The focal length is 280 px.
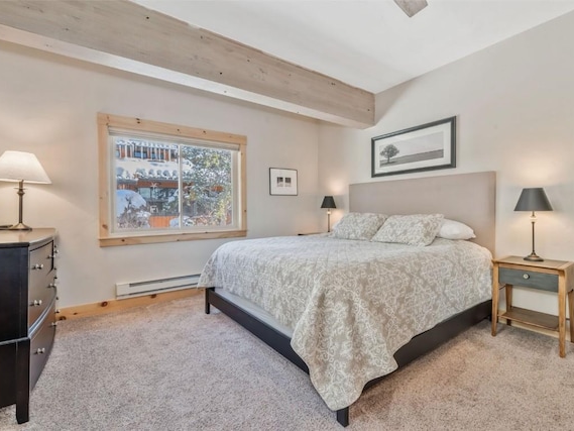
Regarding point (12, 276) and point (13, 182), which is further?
point (13, 182)

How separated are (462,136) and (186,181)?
10.8 feet

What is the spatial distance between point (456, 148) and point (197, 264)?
3370 millimetres

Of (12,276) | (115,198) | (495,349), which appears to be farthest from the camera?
(115,198)

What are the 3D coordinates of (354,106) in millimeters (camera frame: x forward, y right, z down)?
(3630, 887, -1422)

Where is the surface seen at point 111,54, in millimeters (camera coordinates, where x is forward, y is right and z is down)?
(2069, -1268, -1168)

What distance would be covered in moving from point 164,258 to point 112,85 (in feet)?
6.57

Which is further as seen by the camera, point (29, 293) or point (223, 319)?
point (223, 319)

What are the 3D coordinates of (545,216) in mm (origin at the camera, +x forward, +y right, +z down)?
(2405, 2286, 9)

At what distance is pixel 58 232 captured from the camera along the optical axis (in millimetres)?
2831

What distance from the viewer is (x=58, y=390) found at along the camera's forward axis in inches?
68.4

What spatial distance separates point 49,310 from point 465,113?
4.14 m

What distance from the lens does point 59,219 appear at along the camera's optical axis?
284 cm

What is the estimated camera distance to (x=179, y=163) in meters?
3.59

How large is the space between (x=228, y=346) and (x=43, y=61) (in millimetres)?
3179

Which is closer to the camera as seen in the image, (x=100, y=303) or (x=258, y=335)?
(x=258, y=335)

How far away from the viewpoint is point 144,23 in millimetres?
2180

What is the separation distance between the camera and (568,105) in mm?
2264

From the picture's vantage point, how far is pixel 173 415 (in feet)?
4.96

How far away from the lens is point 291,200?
450cm

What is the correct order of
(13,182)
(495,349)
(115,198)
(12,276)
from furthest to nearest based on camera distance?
1. (115,198)
2. (13,182)
3. (495,349)
4. (12,276)

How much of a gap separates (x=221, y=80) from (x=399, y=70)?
2.07 m

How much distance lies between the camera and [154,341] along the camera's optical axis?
2.36 m
